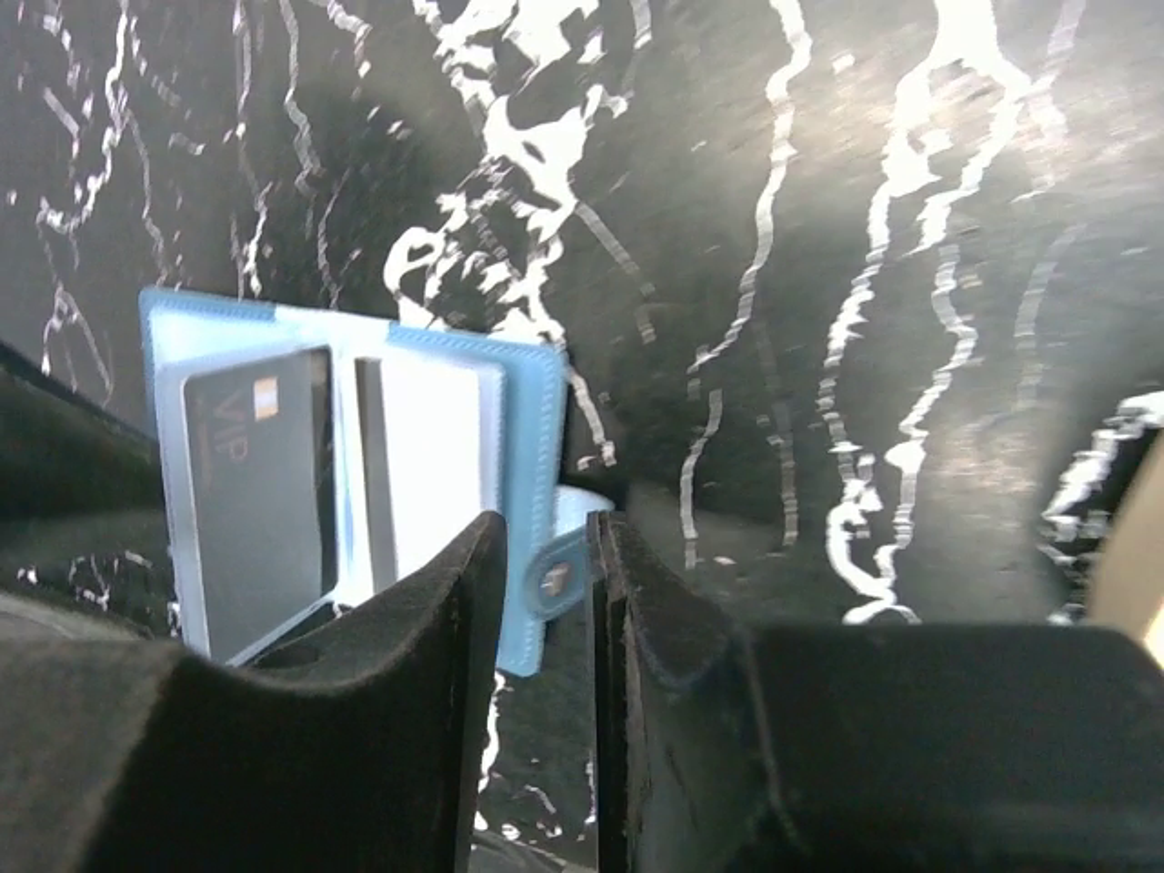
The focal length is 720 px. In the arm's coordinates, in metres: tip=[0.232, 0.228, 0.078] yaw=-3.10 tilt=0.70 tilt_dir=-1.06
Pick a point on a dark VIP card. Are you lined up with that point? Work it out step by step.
Dark VIP card: pixel (257, 417)
Going straight down, the gripper lands at: (627, 446)
Error right in the image ≈ -0.098 m
Error up in the image ≈ 0.008 m
Image right, in the arm's axes = (cos(yaw), sin(yaw)) = (cos(-3.10), sin(-3.10)) = (-0.999, -0.042)
Image up, in the arm's axes = (-sin(yaw), cos(yaw)) = (0.042, -0.999)
Move = error right * image right + error up * image up = -0.098 * (-0.999, -0.042) + 0.008 * (0.042, -0.999) = (0.098, -0.004) m
Target = tip + move = (0.232, 0.228) + (0.098, -0.004) = (0.330, 0.224) m
Length of the move = sqrt(0.098^2 + (-0.004)^2) = 0.098 m
Lined up (within 0.02 m)? 0.098 >= 0.02, so no
